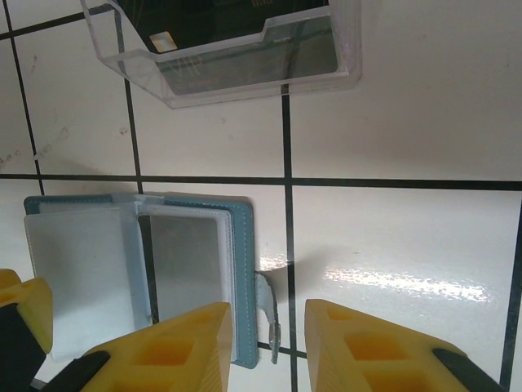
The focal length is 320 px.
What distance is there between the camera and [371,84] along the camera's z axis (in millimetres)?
140

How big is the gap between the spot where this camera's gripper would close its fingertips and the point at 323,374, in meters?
0.03

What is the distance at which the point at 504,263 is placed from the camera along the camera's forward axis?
134mm

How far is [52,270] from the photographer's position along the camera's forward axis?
193 mm

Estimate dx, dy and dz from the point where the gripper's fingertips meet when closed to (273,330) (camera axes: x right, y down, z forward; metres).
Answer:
(0.005, 0.040, 0.088)

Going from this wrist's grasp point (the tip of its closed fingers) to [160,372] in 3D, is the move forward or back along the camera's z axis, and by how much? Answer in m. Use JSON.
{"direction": "back", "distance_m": 0.036}

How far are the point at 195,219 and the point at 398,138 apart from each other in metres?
0.11

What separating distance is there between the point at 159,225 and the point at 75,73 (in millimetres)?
115

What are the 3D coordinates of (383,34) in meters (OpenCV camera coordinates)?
(0.052, -0.069, 0.134)

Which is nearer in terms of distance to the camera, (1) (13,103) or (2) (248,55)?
(2) (248,55)

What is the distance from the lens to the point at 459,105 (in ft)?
0.42

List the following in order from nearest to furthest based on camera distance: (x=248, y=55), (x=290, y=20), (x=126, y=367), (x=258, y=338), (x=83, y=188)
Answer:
(x=126, y=367) < (x=290, y=20) < (x=248, y=55) < (x=258, y=338) < (x=83, y=188)

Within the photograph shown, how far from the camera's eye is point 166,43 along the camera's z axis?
0.14 metres

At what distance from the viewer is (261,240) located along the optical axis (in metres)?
0.18

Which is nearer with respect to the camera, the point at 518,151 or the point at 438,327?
the point at 518,151

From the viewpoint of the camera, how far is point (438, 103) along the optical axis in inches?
5.18

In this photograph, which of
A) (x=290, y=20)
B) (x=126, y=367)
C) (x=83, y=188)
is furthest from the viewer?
(x=83, y=188)

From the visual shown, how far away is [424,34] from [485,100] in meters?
0.04

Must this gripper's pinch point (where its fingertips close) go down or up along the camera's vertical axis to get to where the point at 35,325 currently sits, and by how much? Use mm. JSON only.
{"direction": "down", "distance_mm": 29}

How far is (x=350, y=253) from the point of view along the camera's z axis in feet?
0.52

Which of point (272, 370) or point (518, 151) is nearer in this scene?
point (518, 151)

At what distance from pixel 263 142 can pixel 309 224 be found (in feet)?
0.16

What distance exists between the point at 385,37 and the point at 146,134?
0.14m

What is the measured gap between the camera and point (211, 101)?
171mm

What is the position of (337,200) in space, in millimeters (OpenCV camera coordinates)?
(37, 0, 157)

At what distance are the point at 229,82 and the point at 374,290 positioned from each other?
12.5 centimetres

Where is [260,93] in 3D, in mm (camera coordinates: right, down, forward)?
(0, -52, 160)
